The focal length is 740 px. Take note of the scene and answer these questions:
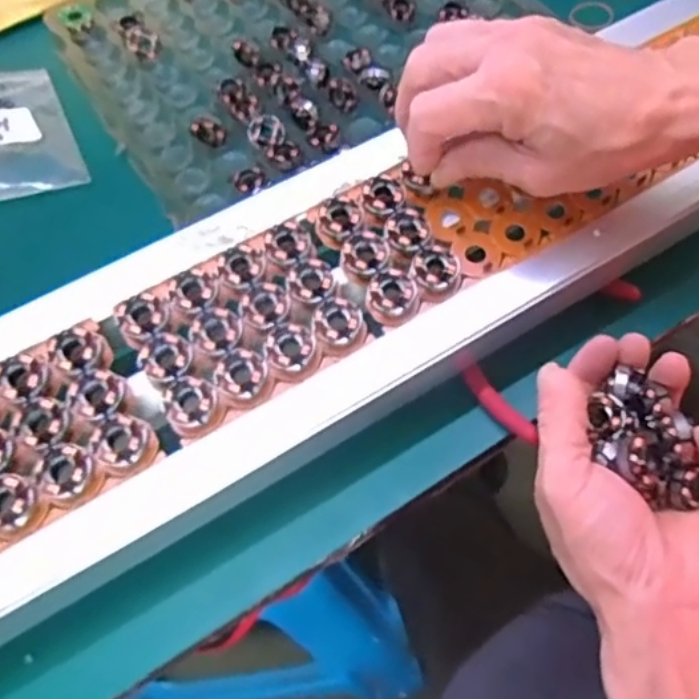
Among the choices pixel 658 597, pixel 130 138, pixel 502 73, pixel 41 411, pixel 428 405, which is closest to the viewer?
pixel 658 597

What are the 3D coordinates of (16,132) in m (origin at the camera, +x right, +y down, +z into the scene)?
(-0.221, -0.149, 0.549)

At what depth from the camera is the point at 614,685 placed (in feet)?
0.925

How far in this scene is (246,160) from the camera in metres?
0.513

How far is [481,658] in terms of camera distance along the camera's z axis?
1.850 feet

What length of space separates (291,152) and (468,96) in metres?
0.196

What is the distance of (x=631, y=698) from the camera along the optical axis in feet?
0.907

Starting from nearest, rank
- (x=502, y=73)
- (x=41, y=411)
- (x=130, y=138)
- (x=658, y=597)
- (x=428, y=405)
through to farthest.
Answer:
(x=658, y=597) < (x=502, y=73) < (x=41, y=411) < (x=428, y=405) < (x=130, y=138)

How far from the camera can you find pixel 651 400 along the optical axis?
13.03 inches

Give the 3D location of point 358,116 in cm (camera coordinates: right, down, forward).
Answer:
(0.9, -16.2, 51.8)

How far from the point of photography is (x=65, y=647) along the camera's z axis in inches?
14.96

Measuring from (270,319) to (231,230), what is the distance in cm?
6.0

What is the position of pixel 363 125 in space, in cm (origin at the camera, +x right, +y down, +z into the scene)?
(1.2, -15.4, 51.3)

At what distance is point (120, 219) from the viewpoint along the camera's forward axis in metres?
0.530

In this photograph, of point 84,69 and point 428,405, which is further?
point 84,69

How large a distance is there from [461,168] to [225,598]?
245mm

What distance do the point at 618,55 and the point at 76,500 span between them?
0.313 meters

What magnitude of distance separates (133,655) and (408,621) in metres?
0.314

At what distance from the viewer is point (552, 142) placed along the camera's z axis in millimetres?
322

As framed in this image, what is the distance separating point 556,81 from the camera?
1.031ft

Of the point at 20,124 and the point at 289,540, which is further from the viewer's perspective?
the point at 20,124

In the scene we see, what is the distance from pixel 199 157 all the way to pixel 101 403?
225 mm
